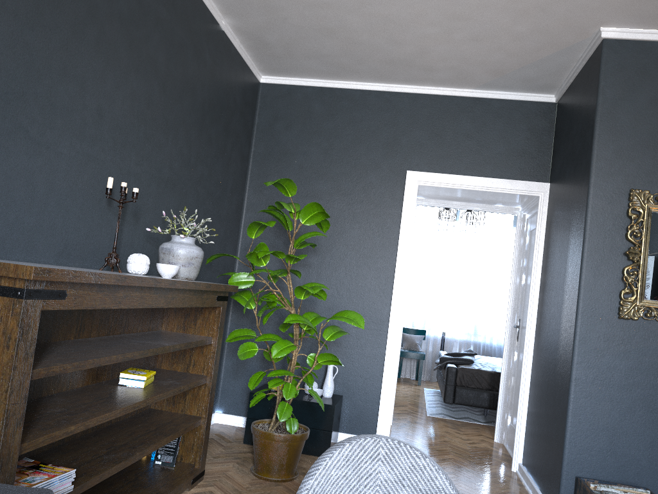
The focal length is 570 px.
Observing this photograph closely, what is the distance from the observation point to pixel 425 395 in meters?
7.57

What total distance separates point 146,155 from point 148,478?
1.75m

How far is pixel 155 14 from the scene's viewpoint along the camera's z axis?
3074 millimetres

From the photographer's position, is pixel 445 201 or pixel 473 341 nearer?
pixel 445 201

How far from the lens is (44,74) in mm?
2262

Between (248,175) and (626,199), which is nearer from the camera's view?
(626,199)

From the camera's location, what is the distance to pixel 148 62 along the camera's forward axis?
10.0 ft

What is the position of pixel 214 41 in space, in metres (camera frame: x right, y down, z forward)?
(-0.78, -1.47, 3.91)

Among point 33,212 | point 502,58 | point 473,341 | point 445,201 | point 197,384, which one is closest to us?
point 33,212

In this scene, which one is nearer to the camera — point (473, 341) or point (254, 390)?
point (254, 390)

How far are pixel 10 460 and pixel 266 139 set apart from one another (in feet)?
12.0

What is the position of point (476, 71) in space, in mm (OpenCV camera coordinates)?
(1123, -1402, 4338)

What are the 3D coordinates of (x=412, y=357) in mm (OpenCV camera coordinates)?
(1234, 1500, 8452)

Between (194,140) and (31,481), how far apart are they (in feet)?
7.85

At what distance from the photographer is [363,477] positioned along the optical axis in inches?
61.7

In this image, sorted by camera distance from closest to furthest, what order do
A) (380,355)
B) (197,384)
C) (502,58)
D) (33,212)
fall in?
(33,212), (197,384), (502,58), (380,355)

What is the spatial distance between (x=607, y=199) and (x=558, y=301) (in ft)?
2.61

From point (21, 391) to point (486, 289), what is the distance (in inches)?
316

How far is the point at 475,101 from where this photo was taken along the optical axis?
4.71 m

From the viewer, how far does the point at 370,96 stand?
485 centimetres

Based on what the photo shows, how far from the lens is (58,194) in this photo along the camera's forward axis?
243cm

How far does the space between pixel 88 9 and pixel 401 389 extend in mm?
6428

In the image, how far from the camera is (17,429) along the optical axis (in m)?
1.69
